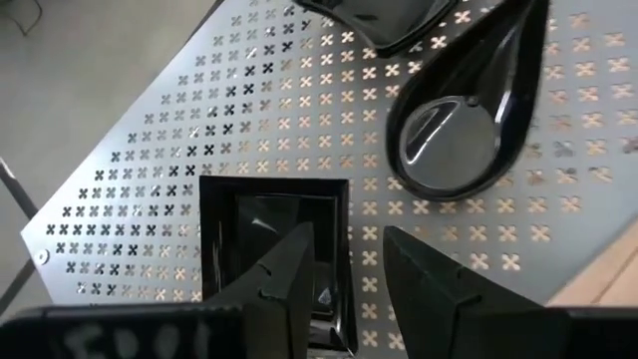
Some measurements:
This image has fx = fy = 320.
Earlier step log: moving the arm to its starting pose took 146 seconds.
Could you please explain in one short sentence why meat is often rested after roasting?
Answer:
Resting helps the meat hold on to its juices when it is sliced.
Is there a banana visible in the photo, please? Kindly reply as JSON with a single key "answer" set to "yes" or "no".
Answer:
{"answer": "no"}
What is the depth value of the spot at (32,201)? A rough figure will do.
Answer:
The spot at (32,201) sits about 1581 millimeters away.
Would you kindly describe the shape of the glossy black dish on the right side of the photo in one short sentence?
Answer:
It is shaped like a teardrop, with a rounded end and a narrow end.
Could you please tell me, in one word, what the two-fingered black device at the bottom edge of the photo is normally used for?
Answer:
Gripping
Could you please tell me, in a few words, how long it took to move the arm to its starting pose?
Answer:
It took 146 seconds.
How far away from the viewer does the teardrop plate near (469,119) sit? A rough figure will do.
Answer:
That's 155 millimeters.
